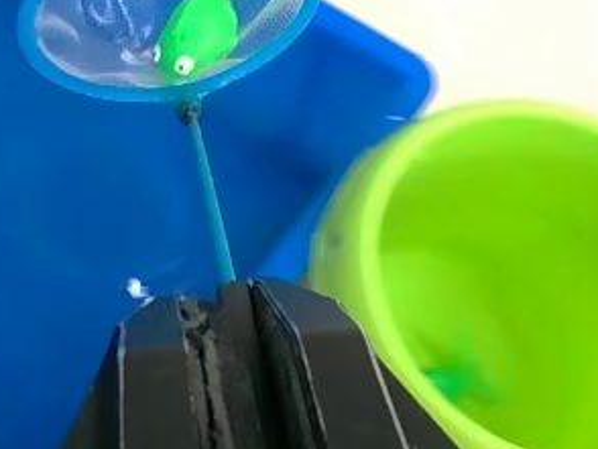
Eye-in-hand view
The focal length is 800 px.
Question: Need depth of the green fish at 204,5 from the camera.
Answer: Estimated at 19.9cm.

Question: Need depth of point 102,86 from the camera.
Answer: Estimated at 19.0cm.

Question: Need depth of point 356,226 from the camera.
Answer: Estimated at 20.4cm.

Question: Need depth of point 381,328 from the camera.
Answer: Estimated at 19.2cm.

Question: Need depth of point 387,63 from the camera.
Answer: Estimated at 27.3cm.

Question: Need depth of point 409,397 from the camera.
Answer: Estimated at 6.9cm.

